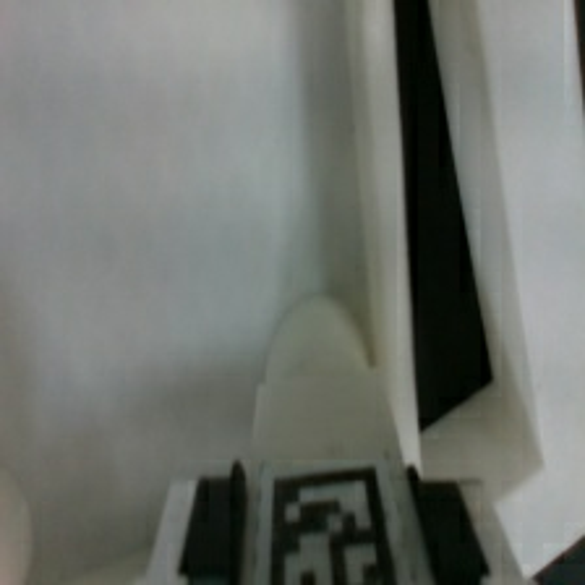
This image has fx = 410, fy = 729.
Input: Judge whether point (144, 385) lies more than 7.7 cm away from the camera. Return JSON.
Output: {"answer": true}
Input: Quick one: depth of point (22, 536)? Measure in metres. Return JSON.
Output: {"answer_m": 0.14}
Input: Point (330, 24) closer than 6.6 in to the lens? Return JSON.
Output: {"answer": true}
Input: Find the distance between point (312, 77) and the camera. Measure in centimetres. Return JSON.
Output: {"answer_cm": 12}
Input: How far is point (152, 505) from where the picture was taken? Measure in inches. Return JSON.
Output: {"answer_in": 6}
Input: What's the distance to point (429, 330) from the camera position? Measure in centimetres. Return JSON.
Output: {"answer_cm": 13}
